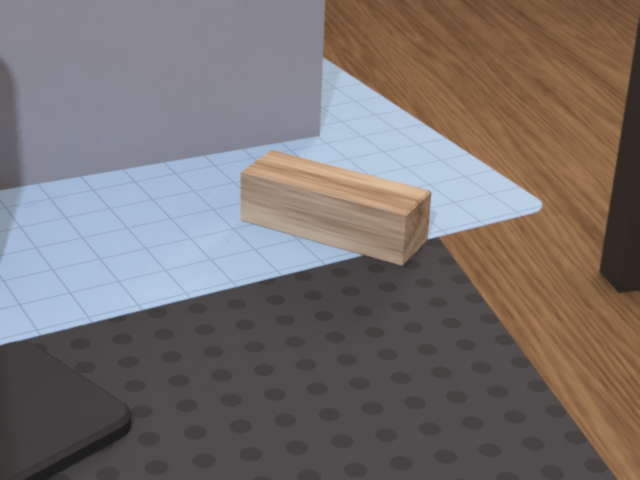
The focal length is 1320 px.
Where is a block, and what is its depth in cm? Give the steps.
Position in the image: (335, 206)
Edges: (241, 183), (427, 231)
Size in the image = sqrt((427 - 241)^2 + (231 - 183)^2) = 192 px
Actual size ≈ 9.2 cm
Depth = focal length * actual size / size in the image = 1320 * 9.2 / 192 = 63.2 cm
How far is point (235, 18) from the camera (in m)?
0.682
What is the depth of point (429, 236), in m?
0.638
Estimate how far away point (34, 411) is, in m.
0.489
